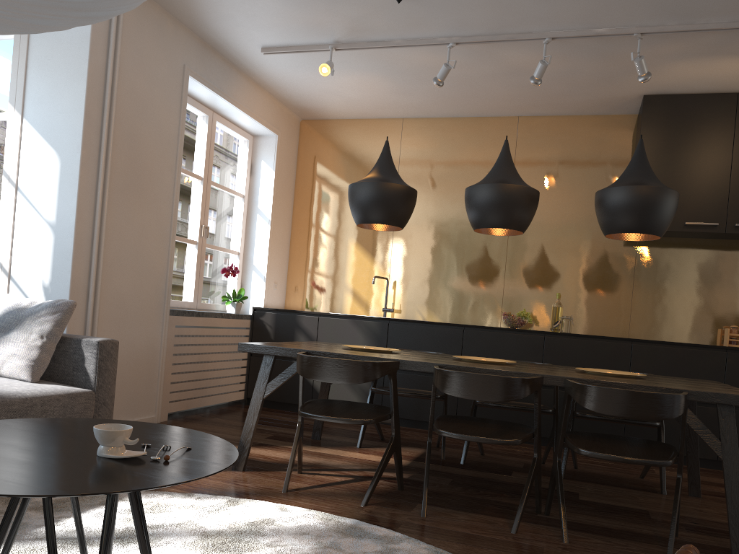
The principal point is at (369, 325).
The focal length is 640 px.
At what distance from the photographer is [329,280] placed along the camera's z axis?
623cm

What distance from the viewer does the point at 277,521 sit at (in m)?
2.59

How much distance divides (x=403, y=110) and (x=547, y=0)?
2255 millimetres

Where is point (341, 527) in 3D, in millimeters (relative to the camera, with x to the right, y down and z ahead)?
(-113, 821, 2585)

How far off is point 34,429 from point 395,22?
3.42 meters

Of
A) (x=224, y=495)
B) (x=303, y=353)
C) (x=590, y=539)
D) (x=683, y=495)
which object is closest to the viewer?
(x=590, y=539)

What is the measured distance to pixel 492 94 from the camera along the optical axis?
5.23m

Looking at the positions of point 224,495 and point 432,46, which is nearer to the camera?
point 224,495

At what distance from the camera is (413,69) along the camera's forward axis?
15.9 feet

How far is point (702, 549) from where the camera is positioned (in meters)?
2.74

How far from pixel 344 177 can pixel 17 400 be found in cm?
411

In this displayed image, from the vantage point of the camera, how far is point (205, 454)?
1664mm

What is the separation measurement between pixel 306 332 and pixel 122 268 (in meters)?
1.84

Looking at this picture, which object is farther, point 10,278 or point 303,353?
point 10,278

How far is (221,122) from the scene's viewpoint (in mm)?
5443

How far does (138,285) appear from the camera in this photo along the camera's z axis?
4.24m

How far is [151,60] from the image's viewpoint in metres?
4.17

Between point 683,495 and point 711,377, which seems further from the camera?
point 711,377

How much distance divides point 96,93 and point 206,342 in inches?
79.6

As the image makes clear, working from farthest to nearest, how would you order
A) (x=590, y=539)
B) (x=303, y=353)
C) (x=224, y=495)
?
(x=303, y=353)
(x=224, y=495)
(x=590, y=539)

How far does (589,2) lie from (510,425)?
2481 millimetres

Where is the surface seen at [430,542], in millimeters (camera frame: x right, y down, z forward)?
(242, 863, 2535)

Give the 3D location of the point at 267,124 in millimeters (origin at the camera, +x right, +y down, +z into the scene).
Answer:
(-912, -1792, 5699)
